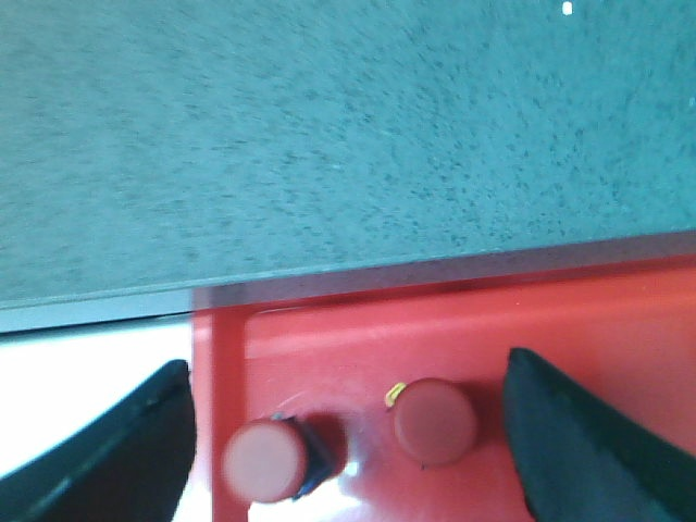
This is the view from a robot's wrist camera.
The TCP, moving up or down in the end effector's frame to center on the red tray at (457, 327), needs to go 8.3 centimeters down.
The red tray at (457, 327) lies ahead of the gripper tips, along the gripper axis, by 17.9 centimeters.
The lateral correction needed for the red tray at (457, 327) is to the right.
